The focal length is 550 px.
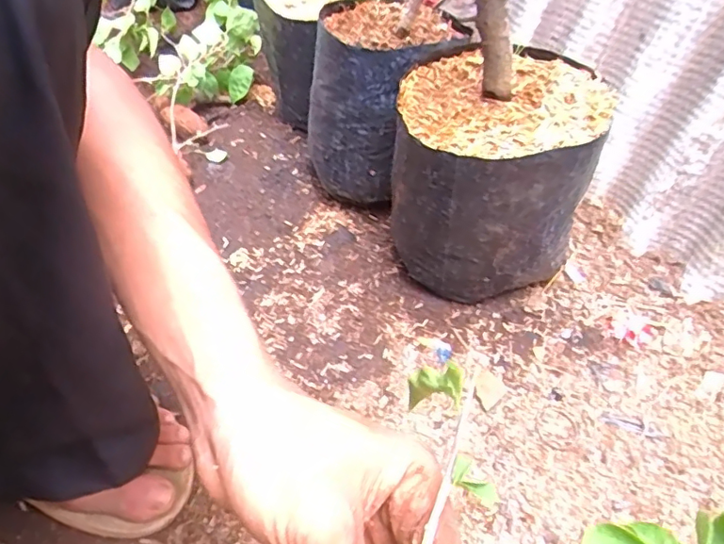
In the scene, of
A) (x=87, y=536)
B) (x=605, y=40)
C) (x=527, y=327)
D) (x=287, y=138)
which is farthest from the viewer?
(x=287, y=138)

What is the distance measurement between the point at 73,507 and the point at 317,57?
0.41 meters

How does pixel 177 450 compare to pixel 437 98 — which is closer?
pixel 177 450

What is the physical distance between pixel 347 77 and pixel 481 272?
204 millimetres

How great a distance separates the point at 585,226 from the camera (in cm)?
54.2

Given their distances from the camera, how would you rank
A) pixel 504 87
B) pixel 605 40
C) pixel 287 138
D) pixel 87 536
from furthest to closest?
pixel 287 138 > pixel 605 40 > pixel 504 87 > pixel 87 536

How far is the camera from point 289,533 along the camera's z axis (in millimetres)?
171

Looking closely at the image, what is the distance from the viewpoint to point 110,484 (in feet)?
1.14

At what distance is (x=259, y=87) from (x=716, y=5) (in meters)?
0.53

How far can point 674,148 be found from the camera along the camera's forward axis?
1.621 feet

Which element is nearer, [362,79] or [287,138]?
[362,79]

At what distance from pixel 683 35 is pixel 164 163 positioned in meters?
0.45

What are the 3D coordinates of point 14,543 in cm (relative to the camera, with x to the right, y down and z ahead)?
(-22.6, 17.6, 35.6)

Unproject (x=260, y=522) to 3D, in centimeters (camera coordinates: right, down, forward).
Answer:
(-3.3, 8.0, 17.6)

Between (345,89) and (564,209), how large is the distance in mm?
215

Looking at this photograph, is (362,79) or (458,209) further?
(362,79)

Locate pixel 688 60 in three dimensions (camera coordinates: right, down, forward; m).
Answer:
(0.285, -0.184, 0.479)

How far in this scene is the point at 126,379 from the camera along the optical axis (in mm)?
277

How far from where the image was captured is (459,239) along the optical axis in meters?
0.43

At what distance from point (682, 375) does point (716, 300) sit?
0.255ft

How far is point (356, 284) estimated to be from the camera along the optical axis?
0.52 m

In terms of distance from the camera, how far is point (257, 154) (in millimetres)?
658

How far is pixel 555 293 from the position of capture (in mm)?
510
